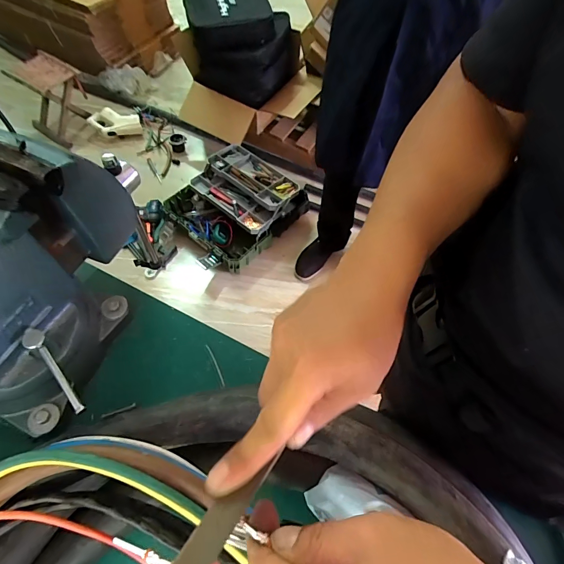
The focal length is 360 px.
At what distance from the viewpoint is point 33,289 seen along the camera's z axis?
0.343 metres

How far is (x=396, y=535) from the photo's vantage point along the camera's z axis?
6.09 inches

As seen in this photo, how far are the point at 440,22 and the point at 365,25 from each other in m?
0.130

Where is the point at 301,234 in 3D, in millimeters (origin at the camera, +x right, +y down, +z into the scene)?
(87, -215, 1625)

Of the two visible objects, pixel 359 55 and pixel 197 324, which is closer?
pixel 197 324

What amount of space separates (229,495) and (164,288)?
1.298m

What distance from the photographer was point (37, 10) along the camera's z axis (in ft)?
6.594

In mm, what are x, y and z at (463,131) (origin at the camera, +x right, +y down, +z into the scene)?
(138, -115, 273)

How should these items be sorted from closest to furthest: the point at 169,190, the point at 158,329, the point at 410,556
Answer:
1. the point at 410,556
2. the point at 158,329
3. the point at 169,190

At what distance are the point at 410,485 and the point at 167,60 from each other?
2707 millimetres

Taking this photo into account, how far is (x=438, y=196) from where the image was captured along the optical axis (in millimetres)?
280

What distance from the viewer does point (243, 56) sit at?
1.464 meters

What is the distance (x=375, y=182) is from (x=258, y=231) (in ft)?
2.080

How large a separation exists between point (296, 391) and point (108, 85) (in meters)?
2.469

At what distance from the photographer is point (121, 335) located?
1.394ft

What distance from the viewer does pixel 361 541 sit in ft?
0.515

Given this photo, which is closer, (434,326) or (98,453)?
(98,453)

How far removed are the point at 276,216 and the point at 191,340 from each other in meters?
1.072

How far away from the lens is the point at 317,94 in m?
1.727

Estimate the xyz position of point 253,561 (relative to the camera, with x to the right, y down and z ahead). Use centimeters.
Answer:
(-1.4, 13.8, 17.8)

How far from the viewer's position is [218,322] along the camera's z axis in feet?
4.443

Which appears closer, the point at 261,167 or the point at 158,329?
the point at 158,329

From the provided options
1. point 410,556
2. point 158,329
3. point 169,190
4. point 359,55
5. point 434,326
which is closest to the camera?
point 410,556
